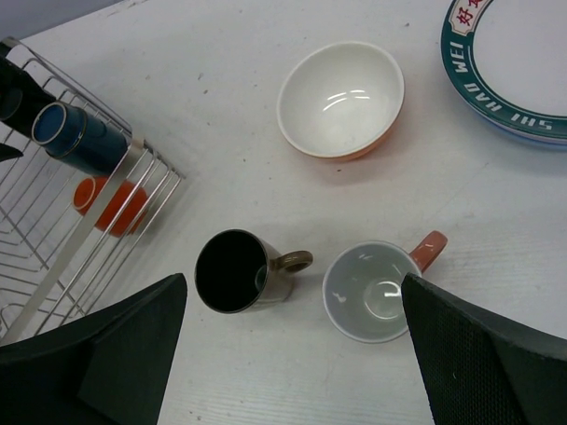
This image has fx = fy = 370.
> The orange mug at column 89, row 188 and the brown mug at column 242, row 275: which one is closer to the gripper's fingertips?
brown mug
> Horizontally in the image, is the dark blue mug at column 75, row 137 on the left or the right of the brown mug at column 242, row 275?
left
> gripper too close to the pattern-rimmed plate at column 507, row 61. which way should it move sideways, left or right?
left
> From what you can see on screen, is the pattern-rimmed plate at column 507, row 61 up or down from the orange mug at column 89, row 188?
up
> Starting from the pattern-rimmed plate at column 507, row 61, which way in the image do you go to reach the dark blue mug at column 75, row 137: up or down?
down
